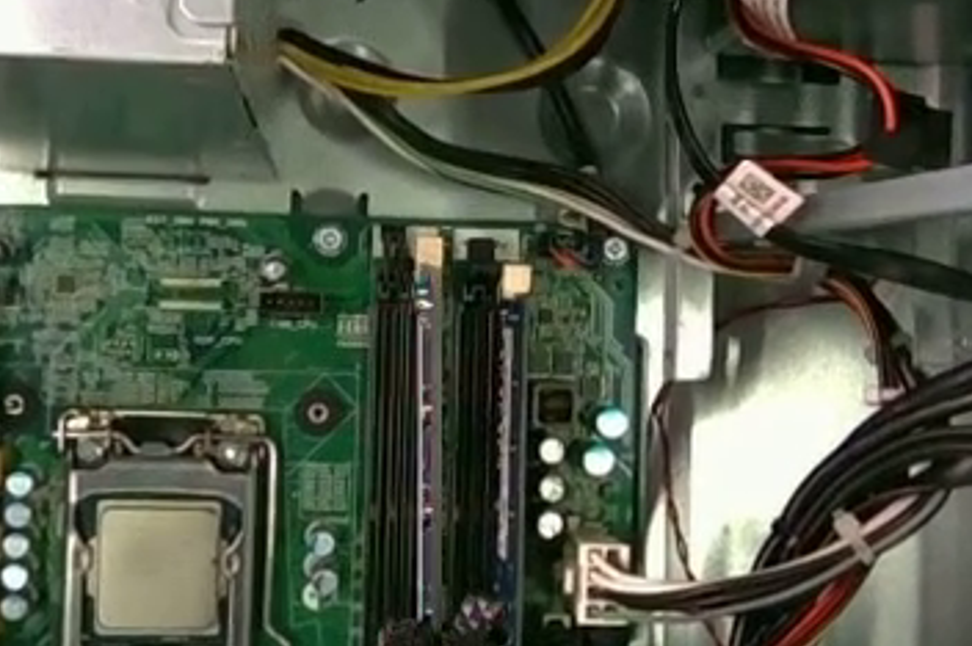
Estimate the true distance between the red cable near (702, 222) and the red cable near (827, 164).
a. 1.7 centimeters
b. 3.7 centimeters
b

